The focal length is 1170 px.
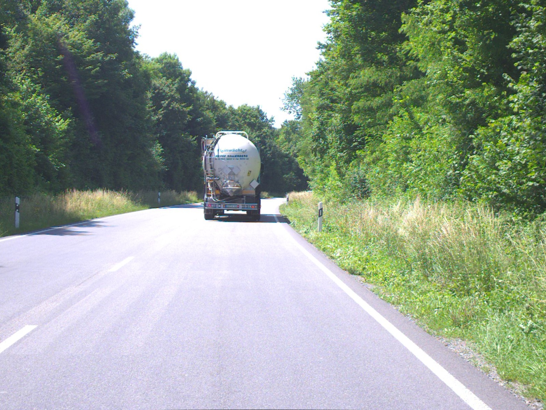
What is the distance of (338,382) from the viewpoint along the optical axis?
9.21m

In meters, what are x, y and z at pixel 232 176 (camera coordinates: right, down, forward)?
(-1.70, -1.21, 49.48)

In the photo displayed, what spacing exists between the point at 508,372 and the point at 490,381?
631 millimetres

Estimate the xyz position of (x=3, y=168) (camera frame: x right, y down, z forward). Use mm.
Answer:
(-11800, -1589, 51031)

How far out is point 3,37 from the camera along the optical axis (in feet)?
158

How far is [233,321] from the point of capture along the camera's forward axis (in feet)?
43.2

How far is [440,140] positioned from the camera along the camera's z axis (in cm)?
3755

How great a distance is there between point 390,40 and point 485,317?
3701cm

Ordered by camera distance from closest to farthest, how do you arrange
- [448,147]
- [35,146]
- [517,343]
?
[517,343] < [448,147] < [35,146]

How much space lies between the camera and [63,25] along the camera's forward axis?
79.5 m

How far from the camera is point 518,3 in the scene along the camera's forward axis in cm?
2761

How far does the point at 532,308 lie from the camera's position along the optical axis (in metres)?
13.0

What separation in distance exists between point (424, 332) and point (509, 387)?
307 centimetres

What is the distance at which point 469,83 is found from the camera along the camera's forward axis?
30224mm

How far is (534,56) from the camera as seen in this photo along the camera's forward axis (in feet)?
85.0

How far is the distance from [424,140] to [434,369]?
28.4 metres

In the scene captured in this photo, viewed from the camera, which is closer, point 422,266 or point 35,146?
point 422,266

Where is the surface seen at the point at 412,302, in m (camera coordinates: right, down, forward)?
(1.86, 1.28, 15.60)

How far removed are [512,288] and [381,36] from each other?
3416 centimetres

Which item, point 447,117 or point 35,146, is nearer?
point 447,117

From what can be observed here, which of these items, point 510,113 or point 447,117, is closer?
point 510,113

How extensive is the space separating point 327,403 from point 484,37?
76.9ft

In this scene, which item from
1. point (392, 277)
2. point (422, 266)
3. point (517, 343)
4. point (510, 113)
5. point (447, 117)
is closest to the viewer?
point (517, 343)
